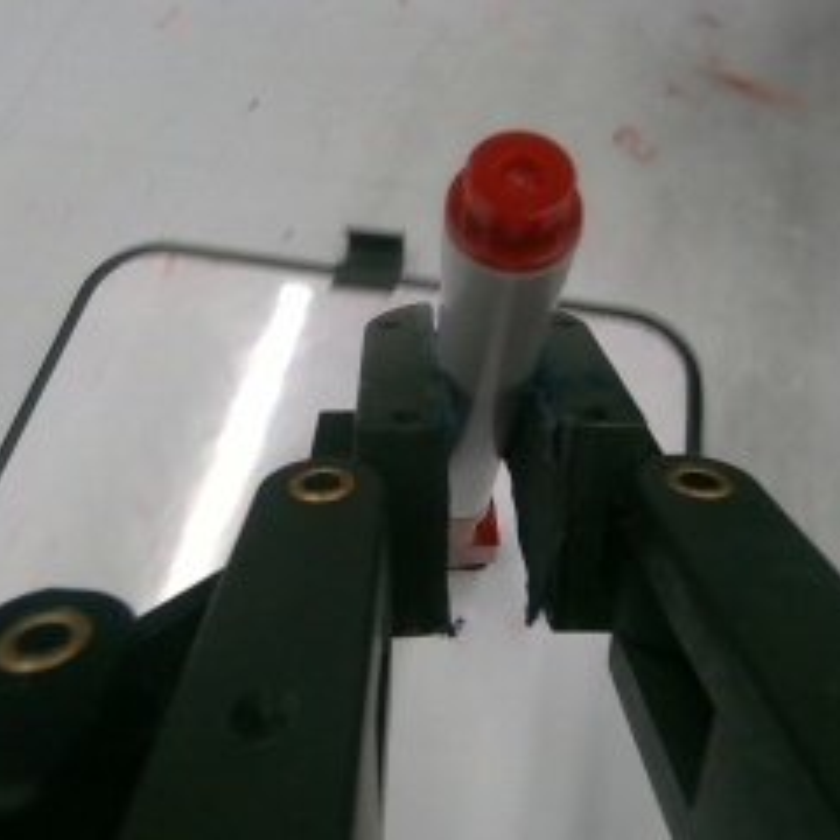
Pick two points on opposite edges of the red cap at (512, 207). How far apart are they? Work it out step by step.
True size ≈ 1.3 cm
Opposite edges: (512, 134), (512, 271)
Size in pixels = 271 - 134 = 137 px
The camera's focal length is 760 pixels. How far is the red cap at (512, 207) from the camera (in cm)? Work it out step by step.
Distance from the camera = focal length · true size / size in pixels = 760 · 1.3 / 137 = 7.2 cm
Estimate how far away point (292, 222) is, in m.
0.215
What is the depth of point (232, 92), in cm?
24.2
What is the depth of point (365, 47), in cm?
25.1
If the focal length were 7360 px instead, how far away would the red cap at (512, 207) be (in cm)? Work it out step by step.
Distance from the camera = focal length · true size / size in pixels = 7360 · 1.3 / 137 = 69.8 cm
